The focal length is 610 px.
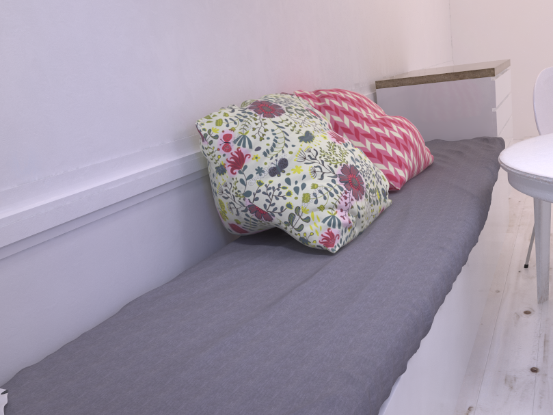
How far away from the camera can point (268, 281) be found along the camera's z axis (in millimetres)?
1515

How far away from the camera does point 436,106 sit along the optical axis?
3400 mm

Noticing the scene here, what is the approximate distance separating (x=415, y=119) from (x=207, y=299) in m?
2.35

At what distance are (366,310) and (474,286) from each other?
949mm

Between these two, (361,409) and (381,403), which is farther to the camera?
(381,403)

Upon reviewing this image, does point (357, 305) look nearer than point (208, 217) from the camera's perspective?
Yes

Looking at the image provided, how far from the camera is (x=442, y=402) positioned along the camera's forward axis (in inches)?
60.7

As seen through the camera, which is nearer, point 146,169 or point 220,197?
point 146,169

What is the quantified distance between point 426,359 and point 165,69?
106 cm

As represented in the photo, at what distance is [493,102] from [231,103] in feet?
5.85

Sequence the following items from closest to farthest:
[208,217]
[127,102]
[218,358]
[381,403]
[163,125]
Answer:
[381,403]
[218,358]
[127,102]
[163,125]
[208,217]

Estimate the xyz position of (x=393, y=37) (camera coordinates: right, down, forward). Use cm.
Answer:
(78, -114, 406)

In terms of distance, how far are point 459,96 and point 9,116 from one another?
2.63m

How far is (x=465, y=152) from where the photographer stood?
2.91 metres

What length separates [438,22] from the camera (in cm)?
550

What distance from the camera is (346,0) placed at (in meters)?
3.21

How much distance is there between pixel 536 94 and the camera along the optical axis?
2.53 m

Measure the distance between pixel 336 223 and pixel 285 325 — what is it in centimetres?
48

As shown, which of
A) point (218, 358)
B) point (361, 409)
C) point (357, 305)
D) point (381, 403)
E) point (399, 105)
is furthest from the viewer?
point (399, 105)

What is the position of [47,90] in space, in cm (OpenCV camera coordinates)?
(-51, -26, 136)

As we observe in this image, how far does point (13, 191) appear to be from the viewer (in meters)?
1.26

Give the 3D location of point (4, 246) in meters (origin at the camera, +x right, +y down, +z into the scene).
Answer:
(-0.55, 0.08, 1.22)

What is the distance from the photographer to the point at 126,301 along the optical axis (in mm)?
1578
